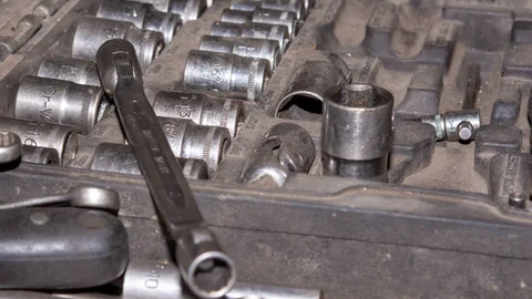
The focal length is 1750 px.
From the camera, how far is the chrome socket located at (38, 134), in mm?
Approximately 711 millimetres.
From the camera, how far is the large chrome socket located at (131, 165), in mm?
Approximately 685 millimetres.
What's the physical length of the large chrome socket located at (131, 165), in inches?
I'd say 1.8 inches.
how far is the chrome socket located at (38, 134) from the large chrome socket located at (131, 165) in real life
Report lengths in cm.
I'd say 4.8 centimetres.
